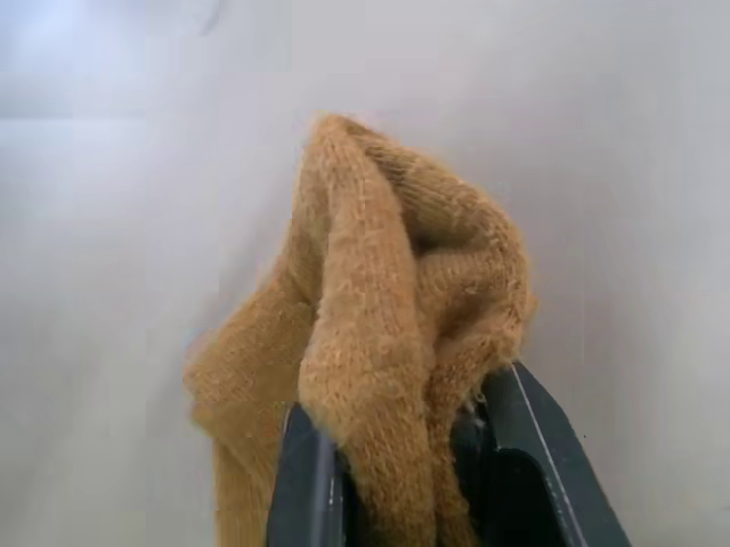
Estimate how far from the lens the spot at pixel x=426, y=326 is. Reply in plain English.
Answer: I'd estimate 3 in.
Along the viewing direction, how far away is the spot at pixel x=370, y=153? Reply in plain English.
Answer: Roughly 3 in from the viewpoint.
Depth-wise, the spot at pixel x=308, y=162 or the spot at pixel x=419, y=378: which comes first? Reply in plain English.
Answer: It's the spot at pixel x=419, y=378.
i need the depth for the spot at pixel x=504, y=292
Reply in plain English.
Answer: That's 3 in.
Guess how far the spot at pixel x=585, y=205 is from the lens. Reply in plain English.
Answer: It's roughly 4 in from the lens.
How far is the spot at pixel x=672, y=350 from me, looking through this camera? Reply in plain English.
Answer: Maybe 4 in.
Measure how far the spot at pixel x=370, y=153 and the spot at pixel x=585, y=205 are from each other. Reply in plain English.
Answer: Best guess: 2 in.
